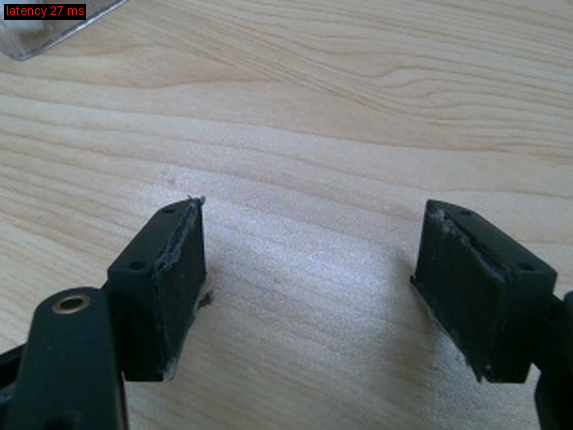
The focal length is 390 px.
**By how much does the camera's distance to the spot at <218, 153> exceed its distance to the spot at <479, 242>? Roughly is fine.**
about 56 millimetres

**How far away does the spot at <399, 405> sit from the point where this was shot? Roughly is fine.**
about 94 millimetres

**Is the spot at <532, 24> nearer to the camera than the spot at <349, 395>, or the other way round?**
the spot at <349, 395>

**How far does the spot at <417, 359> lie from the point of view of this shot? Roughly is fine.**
about 99 millimetres

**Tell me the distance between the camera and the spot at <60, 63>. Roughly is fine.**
about 148 millimetres

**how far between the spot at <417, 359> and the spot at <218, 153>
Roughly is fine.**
about 85 millimetres

